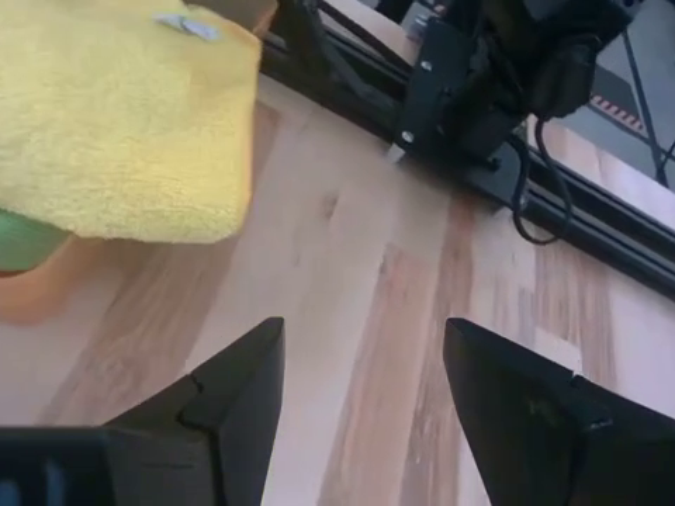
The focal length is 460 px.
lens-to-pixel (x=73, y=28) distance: 19 cm
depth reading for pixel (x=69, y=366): 21 cm
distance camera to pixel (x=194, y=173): 18 cm
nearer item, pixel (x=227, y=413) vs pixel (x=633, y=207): pixel (x=227, y=413)
